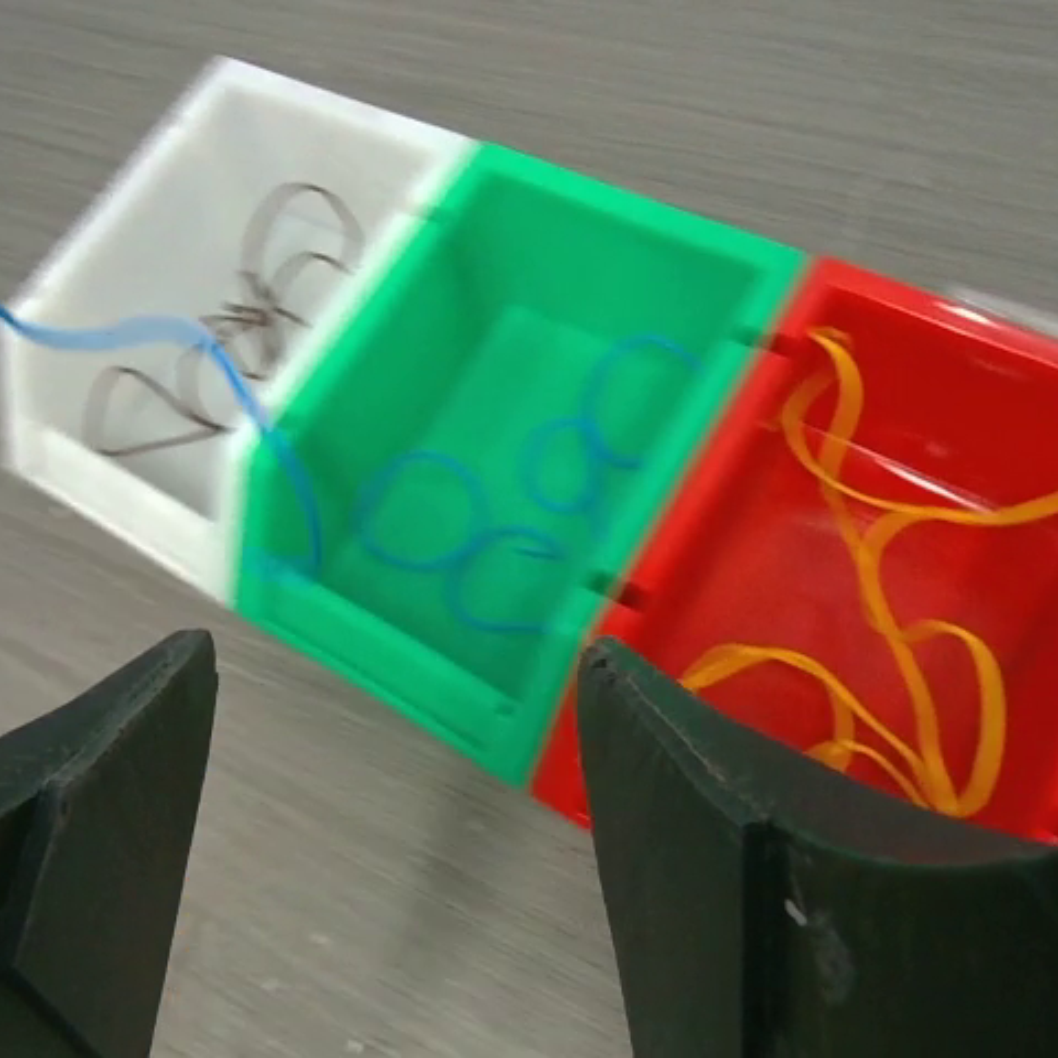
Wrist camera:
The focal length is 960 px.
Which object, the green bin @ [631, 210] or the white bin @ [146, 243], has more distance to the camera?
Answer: The white bin
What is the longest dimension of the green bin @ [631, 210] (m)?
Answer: 0.182 m
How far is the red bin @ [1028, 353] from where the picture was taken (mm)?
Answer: 260 mm
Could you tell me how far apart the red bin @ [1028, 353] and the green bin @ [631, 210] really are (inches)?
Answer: 4.8 in
